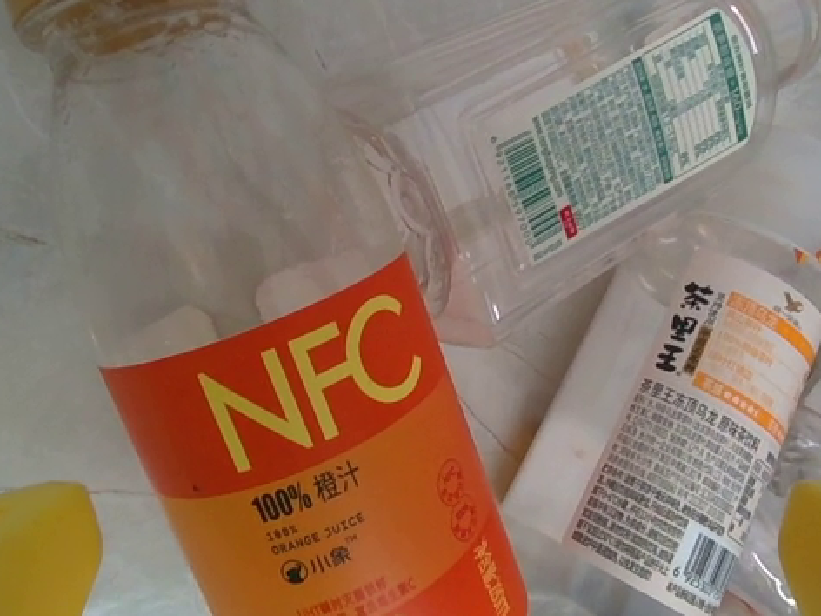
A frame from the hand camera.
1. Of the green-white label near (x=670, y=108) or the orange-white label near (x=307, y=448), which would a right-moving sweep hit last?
the green-white label
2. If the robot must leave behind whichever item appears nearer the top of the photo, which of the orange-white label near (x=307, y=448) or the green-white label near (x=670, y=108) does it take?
the orange-white label
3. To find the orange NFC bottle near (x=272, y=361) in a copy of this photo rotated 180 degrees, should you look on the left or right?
right
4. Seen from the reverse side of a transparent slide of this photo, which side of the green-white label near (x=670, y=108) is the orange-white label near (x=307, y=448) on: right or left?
right
